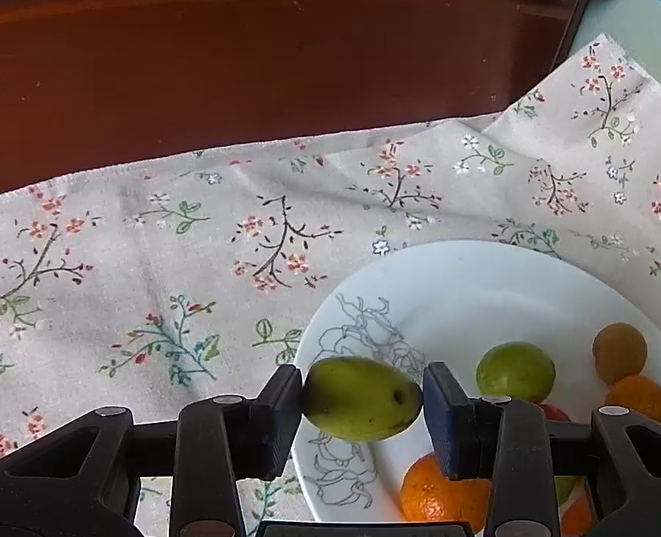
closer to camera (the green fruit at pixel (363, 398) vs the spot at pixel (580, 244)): green fruit at pixel (363, 398)
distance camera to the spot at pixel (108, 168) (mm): 271
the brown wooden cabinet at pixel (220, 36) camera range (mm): 246
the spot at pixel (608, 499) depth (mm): 74
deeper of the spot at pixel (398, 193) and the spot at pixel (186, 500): spot at pixel (398, 193)
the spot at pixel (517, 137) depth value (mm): 373
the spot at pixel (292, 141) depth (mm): 315
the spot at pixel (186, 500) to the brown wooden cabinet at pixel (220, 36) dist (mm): 231
